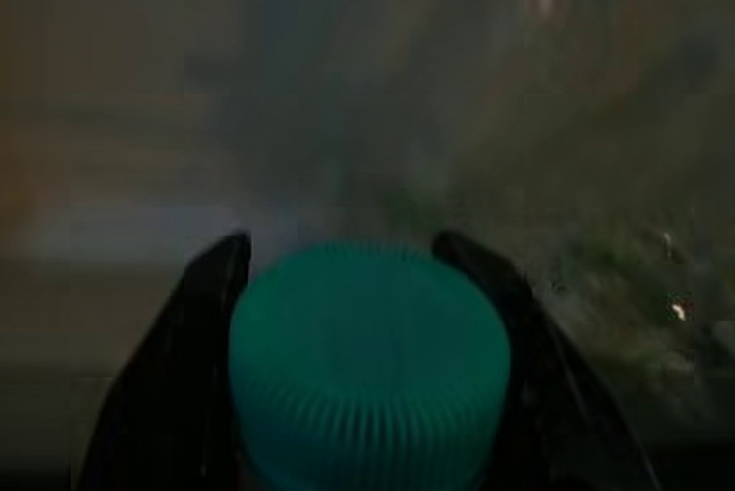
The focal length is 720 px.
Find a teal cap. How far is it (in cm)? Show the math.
Pixel: (371, 355)
Endpoints: (231, 378), (504, 392)
Size in pixels = sqrt((504 - 231)^2 + (392 - 378)^2) = 273 px
Real size ≈ 2.6 cm
Distance = focal length * real size / size in pixels = 720 * 2.6 / 273 = 6.9 cm
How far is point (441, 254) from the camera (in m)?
0.091
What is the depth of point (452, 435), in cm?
6.6
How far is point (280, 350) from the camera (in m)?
0.070
